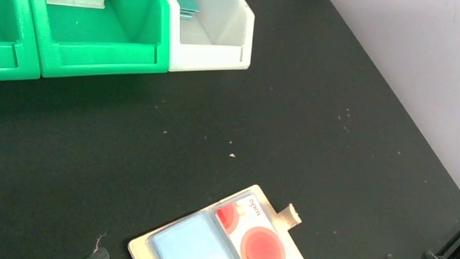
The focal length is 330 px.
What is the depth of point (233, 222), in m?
0.328
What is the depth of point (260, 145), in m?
0.414
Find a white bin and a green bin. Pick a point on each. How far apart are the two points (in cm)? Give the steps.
White bin: at (196, 52), depth ≈ 37.1 cm
Green bin: at (136, 29), depth ≈ 36.1 cm
Difference across the image ≈ 6.8 cm
Depth difference = 37.1 − 36.1 = 1.0 cm
Total distance = √(difference across the image² + depth difference²) = √(6.8² + 1.0²) = 6.9 cm
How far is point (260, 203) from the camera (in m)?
0.364
